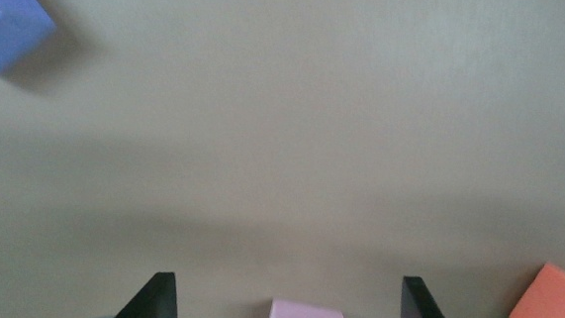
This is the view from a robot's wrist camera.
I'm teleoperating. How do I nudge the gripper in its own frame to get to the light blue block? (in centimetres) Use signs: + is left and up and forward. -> (17.9, 13.6, 9.6)
